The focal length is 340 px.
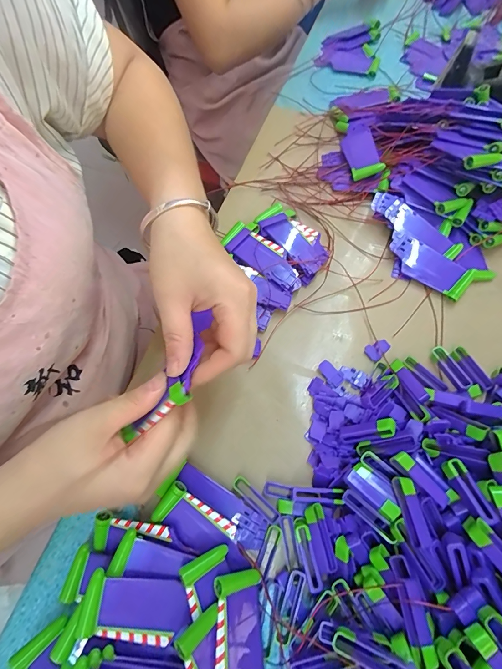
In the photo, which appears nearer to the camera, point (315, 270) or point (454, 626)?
point (454, 626)

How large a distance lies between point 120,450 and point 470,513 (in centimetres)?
24.5

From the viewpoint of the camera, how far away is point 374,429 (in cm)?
28.8

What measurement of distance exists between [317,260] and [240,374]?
0.151 m

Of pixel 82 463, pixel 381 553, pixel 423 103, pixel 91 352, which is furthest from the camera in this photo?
pixel 423 103

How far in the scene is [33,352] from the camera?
0.232 meters

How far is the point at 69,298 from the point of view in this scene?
0.247 meters

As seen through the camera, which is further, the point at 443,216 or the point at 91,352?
the point at 443,216

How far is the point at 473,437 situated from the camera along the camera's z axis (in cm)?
27.3

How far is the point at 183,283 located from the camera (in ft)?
0.748

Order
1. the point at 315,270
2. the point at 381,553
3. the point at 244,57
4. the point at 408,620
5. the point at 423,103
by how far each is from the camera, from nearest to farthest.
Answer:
the point at 408,620, the point at 381,553, the point at 315,270, the point at 423,103, the point at 244,57

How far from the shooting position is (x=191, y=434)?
25.2 cm

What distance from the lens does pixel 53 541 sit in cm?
28.9

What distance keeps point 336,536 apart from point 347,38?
2.294 ft

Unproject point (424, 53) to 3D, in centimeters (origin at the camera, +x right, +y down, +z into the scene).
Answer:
(26.9, -43.5, 52.7)

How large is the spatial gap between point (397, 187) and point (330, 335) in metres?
0.195

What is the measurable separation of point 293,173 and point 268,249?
0.143 metres

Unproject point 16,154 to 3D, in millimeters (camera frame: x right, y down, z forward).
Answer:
(-145, -112, 210)

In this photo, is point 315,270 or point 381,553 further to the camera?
point 315,270

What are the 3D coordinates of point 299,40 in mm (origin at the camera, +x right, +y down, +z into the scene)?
(118, -722, 836)

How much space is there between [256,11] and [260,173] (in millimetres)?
295

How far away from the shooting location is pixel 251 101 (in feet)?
2.303

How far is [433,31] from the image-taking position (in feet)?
1.817
